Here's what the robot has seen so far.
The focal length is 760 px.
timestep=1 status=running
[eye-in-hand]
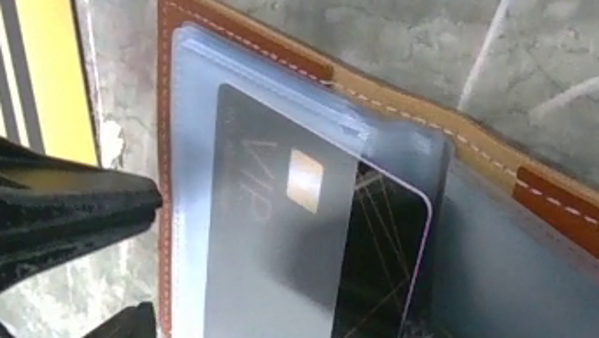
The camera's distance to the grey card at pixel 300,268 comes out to 15.4 centimeters.
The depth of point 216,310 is 18.1 centimeters.
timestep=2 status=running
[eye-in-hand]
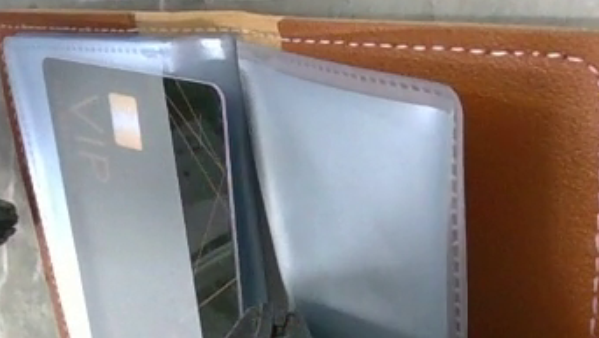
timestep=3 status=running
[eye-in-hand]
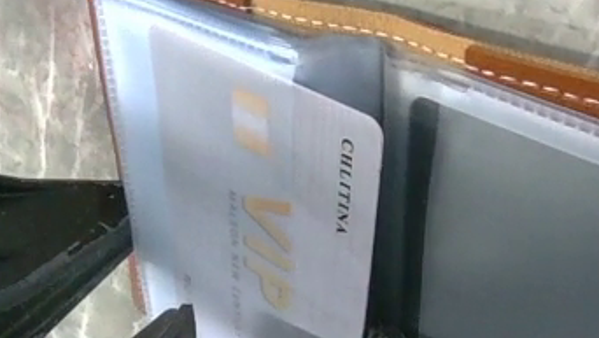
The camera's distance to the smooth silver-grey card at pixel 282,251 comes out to 14.1 centimeters.
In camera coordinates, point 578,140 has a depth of 10.2 centimeters.
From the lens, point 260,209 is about 14.0 centimeters away.
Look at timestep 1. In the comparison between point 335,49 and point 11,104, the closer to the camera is point 335,49.
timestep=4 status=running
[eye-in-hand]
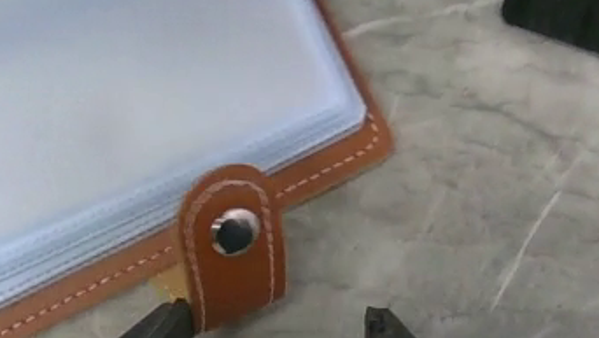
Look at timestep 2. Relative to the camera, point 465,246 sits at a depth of 11.4 centimeters.
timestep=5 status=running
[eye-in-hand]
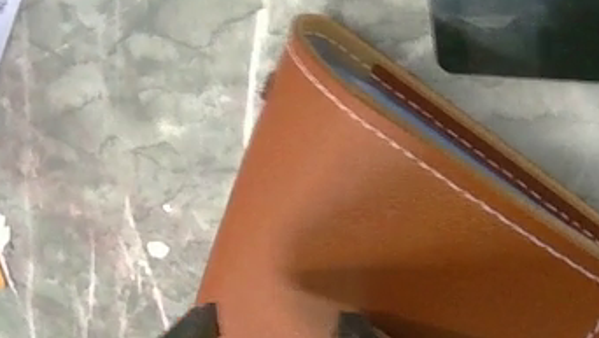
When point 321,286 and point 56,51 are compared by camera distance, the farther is point 56,51.
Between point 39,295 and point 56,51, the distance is 9.7 centimeters.
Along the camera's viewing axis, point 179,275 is 20.7 centimeters out.
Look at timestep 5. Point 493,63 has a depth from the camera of 13.0 centimeters.
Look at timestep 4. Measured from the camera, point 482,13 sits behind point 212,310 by 3.2 centimeters.
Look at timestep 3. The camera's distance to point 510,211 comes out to 11.3 centimeters.
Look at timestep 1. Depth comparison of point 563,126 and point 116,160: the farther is point 116,160.
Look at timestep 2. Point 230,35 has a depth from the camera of 13.8 centimeters.
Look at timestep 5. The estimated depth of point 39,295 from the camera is 25.9 centimeters.
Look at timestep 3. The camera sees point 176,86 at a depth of 14.2 centimeters.
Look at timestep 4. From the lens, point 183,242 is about 14.0 centimeters away.
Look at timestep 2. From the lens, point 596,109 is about 9.8 centimeters away.
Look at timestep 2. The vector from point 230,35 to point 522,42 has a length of 5.6 centimeters.
